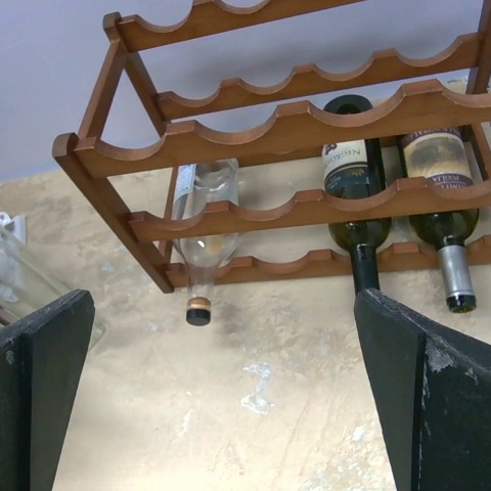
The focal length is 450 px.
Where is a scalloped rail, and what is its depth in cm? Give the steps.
Pixel: (387, 67)
Opposite edges: (161, 108), (478, 49)
Apparent size = sqrt((478 - 161)^2 + (108 - 49)^2) = 322 px
Real size: about 39.5 cm
Depth = focal length * real size / apparent size = 450 * 39.5 / 322 = 55.2 cm
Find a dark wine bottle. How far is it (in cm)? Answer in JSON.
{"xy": [432, 152], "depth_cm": 51.1}
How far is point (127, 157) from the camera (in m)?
0.401
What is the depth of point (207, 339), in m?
0.555
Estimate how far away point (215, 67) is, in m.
0.649
